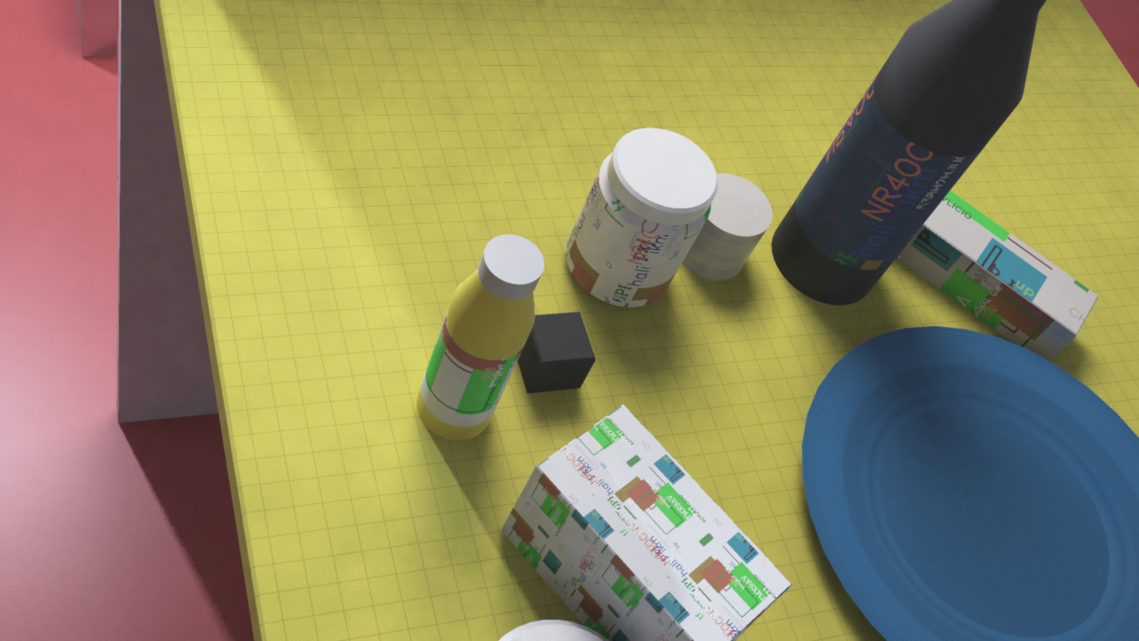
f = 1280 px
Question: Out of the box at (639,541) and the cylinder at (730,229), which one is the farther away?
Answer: The cylinder sits farther back.

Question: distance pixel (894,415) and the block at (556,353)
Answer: Just about 0.230 meters.

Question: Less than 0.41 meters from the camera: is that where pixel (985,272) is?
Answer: No

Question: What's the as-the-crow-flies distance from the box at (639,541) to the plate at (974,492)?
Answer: That's roughly 0.273 meters.

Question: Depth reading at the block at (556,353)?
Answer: It's 0.726 meters away.

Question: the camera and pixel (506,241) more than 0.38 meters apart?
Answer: Yes

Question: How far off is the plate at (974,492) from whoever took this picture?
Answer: Depth: 0.793 meters.

